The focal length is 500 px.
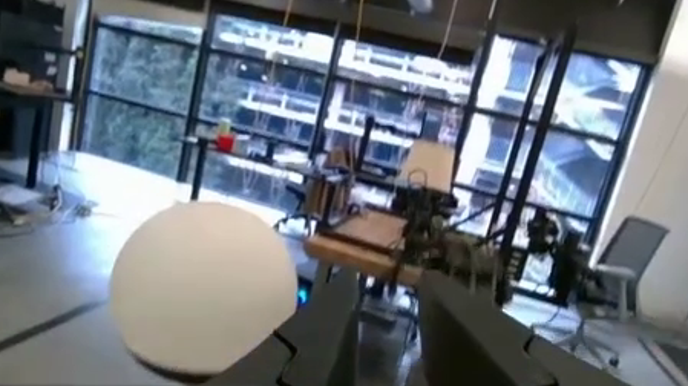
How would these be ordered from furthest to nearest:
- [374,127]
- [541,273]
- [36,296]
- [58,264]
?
[374,127]
[58,264]
[36,296]
[541,273]

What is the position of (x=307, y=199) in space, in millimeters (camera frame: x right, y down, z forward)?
(-347, 69, 4724)

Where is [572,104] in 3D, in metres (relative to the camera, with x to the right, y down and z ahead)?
(2.233, -0.859, 4.848)

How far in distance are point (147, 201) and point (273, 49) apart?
1.959 meters

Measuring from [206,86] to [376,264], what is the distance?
3.898 meters

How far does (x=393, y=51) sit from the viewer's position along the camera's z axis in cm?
495.0

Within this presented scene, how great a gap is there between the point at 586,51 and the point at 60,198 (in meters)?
4.951

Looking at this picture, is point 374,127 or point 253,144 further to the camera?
point 253,144

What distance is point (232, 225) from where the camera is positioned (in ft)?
1.704

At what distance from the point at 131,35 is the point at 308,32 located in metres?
1.903

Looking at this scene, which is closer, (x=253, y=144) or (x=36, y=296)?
(x=36, y=296)

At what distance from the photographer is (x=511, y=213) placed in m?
2.014

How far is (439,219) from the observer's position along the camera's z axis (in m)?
2.126

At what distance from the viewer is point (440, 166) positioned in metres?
2.338

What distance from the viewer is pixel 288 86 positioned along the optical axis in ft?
16.789

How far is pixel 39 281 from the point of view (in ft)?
9.375

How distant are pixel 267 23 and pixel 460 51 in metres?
1.954

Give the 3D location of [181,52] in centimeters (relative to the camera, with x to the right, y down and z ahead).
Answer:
(-168.8, -145.5, 520.8)

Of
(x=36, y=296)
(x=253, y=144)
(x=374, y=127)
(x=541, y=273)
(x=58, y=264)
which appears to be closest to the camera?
(x=541, y=273)

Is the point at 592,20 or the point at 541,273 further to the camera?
the point at 592,20

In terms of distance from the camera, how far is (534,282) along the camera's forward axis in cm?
229.0

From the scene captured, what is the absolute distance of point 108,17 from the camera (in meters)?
5.296

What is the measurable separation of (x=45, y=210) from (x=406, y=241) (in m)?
3.172
